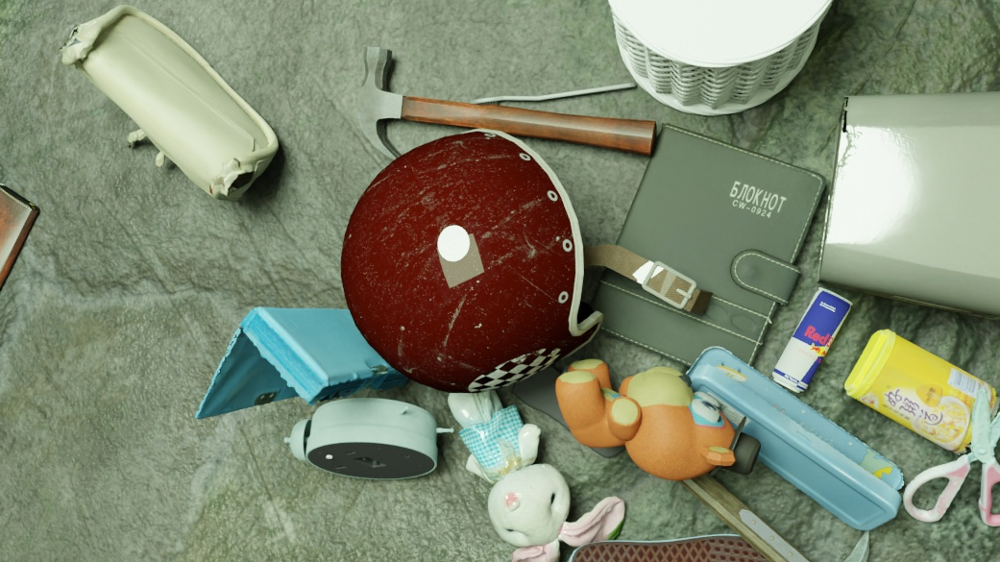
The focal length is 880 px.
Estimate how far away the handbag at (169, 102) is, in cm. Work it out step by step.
Edge pixels: (77, 25), (245, 191)
Actual size parallel to the image plane ≈ 23.7 cm
Size in pixels = √((245 - 77)² + (191 - 25)²) = 236 px
Depth = focal length × actual size / size in pixels = 880 × 23.7 / 236 = 88.4 cm
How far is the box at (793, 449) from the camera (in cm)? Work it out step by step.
Edge pixels: (689, 367), (896, 512)
Actual size parallel to the image plane ≈ 22.7 cm
Size in pixels = √((896 - 689)² + (512 - 367)²) = 253 px
Depth = focal length × actual size / size in pixels = 880 × 22.7 / 253 = 79.0 cm
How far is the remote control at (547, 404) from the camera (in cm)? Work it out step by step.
Edge pixels: (538, 372), (610, 458)
Actual size parallel to the image plane ≈ 10.8 cm
Size in pixels = √((610 - 538)² + (458 - 372)²) = 112 px
Depth = focal length × actual size / size in pixels = 880 × 10.8 / 112 = 84.9 cm
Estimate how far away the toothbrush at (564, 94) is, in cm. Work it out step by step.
Edge pixels: (470, 102), (636, 86)
Actual size parallel to the image plane ≈ 16.6 cm
Size in pixels = √((636 - 470)² + (102 - 86)²) = 167 px
Depth = focal length × actual size / size in pixels = 880 × 16.6 / 167 = 87.5 cm
